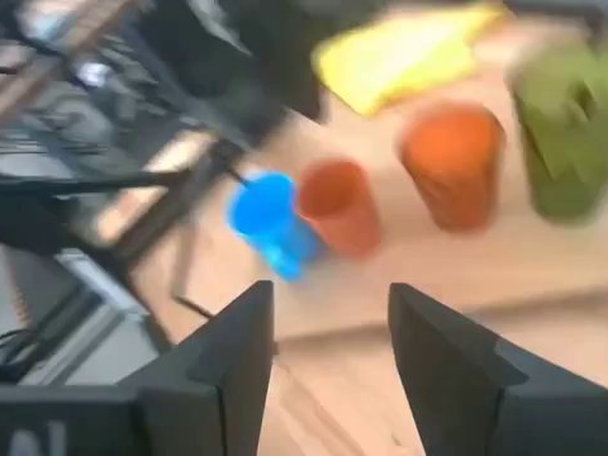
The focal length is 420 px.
After rotating the frame by 180°, which direction from the orange cup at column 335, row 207, right or left, would you look to find the green tumbler?
A. left B. right
Answer: A
With only leftward moves allowed in the camera's view, which of the orange cup or the green tumbler should be moved to close the gap between them?
A. the green tumbler B. the orange cup
Answer: A
If the items were listed from top to bottom as they appear in the image, would the orange cup come before the green tumbler?
A. yes B. no
Answer: B
